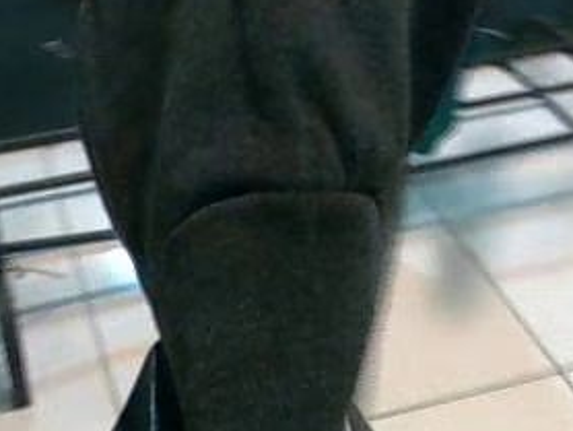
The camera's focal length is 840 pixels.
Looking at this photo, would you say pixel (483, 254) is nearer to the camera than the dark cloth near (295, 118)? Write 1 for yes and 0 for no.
0

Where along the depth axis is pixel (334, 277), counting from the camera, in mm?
~78mm

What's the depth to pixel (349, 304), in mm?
~79mm

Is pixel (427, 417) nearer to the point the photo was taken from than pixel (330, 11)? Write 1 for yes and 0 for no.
0

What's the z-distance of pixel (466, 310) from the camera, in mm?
~1094mm

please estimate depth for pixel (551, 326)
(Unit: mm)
~1085mm

